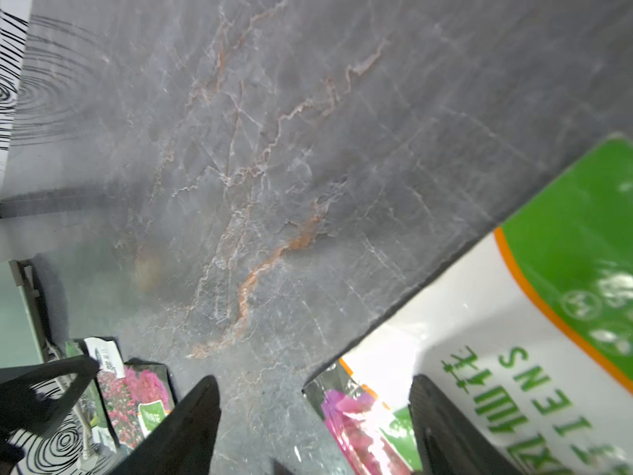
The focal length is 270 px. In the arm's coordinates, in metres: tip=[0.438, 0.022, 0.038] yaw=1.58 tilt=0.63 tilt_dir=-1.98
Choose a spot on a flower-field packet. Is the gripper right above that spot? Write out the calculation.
Flower-field packet: at (137, 398)
Spot straight below the gripper: (349, 351)
Gap right in the image ≈ -0.243 m
Gap up in the image ≈ -0.148 m
Image right, in the arm's axes = (cos(yaw), sin(yaw)) = (cos(1.58), sin(1.58)) = (-0.009, 1.000)
Image up, in the arm's axes = (-sin(yaw), cos(yaw)) = (-1.000, -0.009)
Move = gap right * image right + gap up * image up = -0.243 * (-0.009, 1.000) + (-0.148) * (-1.000, -0.009) = (0.150, -0.242) m
New position = tip + move = (0.438, 0.022) + (0.150, -0.242) = (0.588, -0.220) m
Distance to move = sqrt(0.150^2 + (-0.242)^2) = 0.285 m
Lined up (within 0.02 m)? 0.285 >= 0.02, so no
